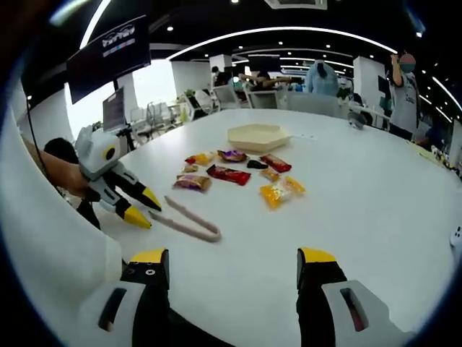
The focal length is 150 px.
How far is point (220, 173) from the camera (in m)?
0.323
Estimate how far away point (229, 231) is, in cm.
21.2
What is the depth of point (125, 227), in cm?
22.5
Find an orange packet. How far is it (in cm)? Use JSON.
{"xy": [282, 191], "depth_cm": 25.0}
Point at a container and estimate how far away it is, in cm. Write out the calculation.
Pixel: (258, 136)
Edge pixels: (227, 138), (289, 138)
Apparent span = 289 - 227 = 62 px
Actual span ≈ 19.5 cm
Depth = focal length × actual span / apparent span = 150 × 19.5 / 62 = 47.2 cm
